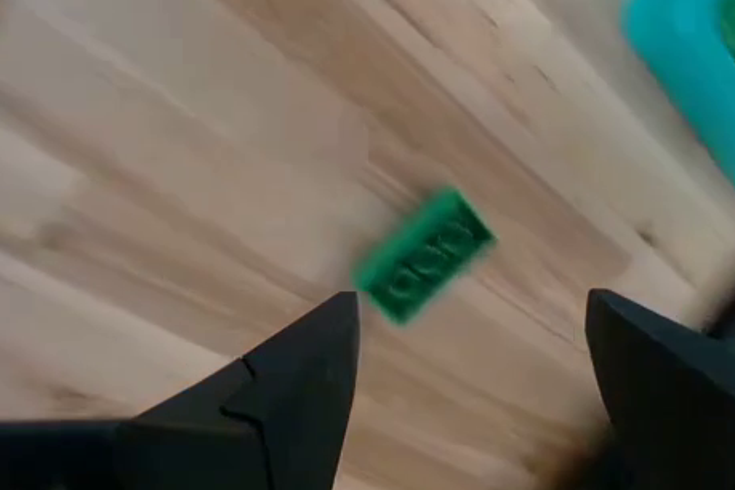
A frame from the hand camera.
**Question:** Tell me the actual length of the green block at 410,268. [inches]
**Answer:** 2.5 inches, roughly.

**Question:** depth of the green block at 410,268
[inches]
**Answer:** The green block at 410,268 sits about 9.8 inches away.

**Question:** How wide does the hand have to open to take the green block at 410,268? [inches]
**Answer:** Probably around 1.4 inches.

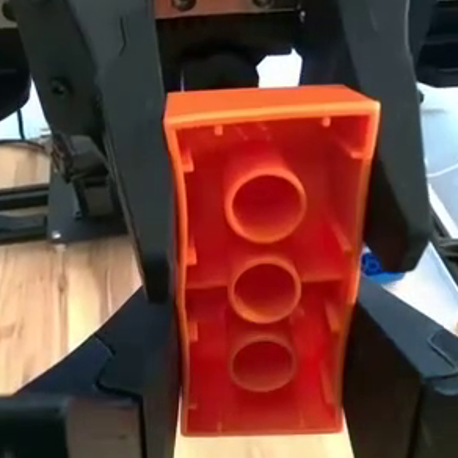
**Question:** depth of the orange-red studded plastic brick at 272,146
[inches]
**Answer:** The orange-red studded plastic brick at 272,146 sits about 3.2 inches away.

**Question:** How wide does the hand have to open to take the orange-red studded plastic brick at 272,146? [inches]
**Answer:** Probably around 1.2 inches.

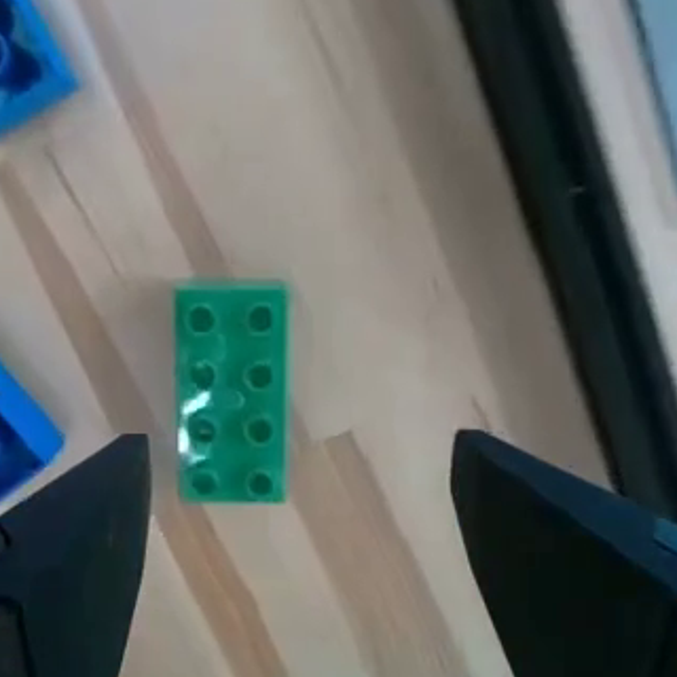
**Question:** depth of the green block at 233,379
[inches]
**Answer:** The green block at 233,379 sits about 7.6 inches away.

